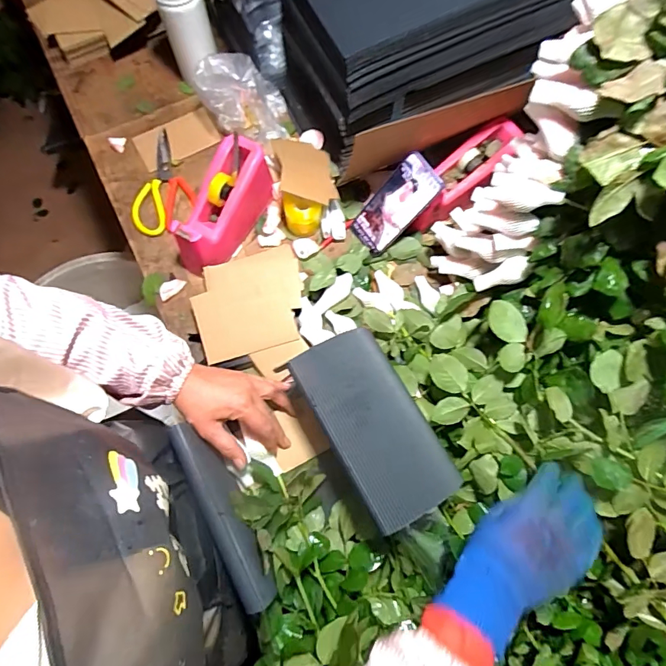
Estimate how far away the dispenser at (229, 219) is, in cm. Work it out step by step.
Edges: (261, 145), (186, 269)
True size ≈ 22.9 cm
Apparent size = √((261 − 186)² + (269 − 145)²) = 145 px
Focal length ≈ 440 px
Distance from the camera = focal length × true size / apparent size = 440 × 22.9 / 145 = 69.5 cm
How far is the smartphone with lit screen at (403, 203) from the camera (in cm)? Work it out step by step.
Edges: (431, 166), (362, 243)
True size ≈ 16.4 cm
Apparent size = √((431 − 362)² + (243 − 166)²) = 103 px
Distance from the camera = focal length × true size / apparent size = 440 × 16.4 / 103 = 70.1 cm
